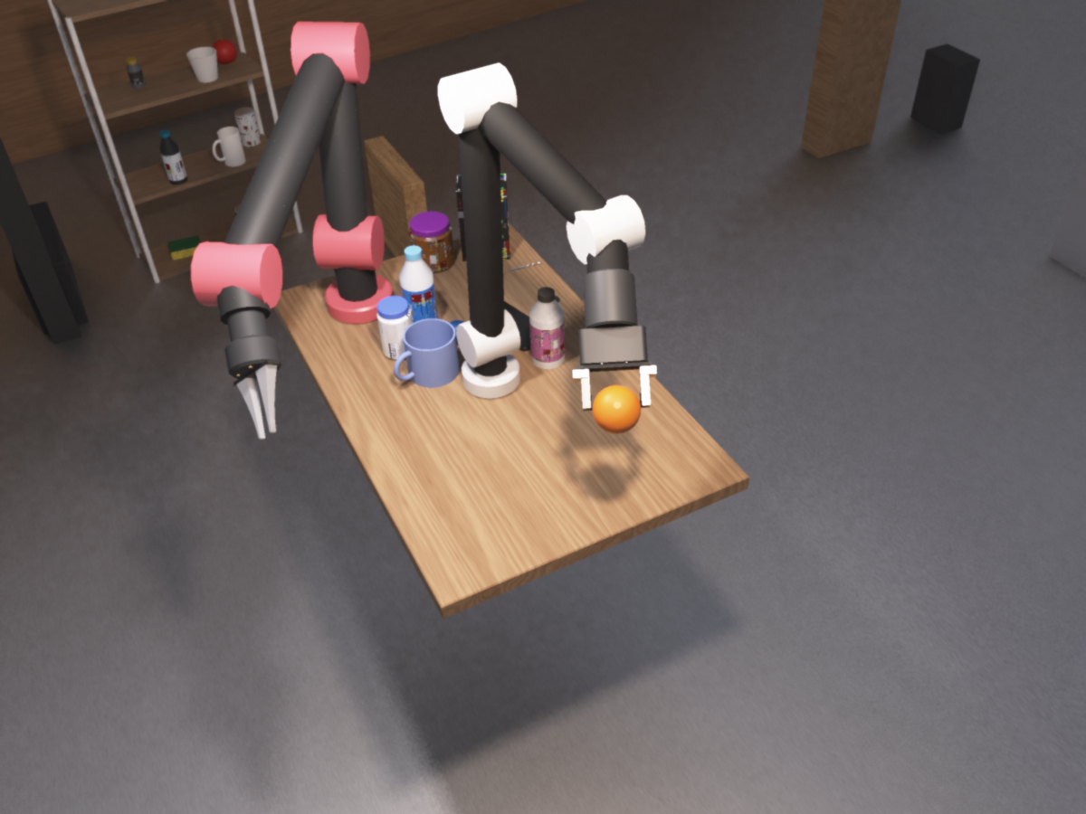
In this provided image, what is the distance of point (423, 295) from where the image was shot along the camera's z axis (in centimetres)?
184.2

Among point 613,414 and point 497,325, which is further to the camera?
point 497,325

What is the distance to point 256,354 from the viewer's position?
1.504 m

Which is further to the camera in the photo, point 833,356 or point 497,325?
point 833,356

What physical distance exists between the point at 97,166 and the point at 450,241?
106.23 inches

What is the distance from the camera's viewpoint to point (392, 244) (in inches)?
138.84

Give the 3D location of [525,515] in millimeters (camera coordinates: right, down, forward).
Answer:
(-27, 168, 1557)

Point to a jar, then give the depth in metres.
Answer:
(433,239), 1.998 metres

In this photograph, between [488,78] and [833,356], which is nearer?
[488,78]

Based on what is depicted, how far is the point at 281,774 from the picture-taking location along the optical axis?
2111mm

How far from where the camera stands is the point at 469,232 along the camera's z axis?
155.4 cm

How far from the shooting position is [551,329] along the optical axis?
1760 mm

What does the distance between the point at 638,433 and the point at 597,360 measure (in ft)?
1.078

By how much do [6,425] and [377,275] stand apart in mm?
1590

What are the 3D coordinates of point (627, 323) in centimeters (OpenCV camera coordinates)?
(11.6, -11.5, 138.7)

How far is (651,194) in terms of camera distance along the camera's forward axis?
381.9 cm

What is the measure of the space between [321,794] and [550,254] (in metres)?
2.032

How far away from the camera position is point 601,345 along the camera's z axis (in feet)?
4.572
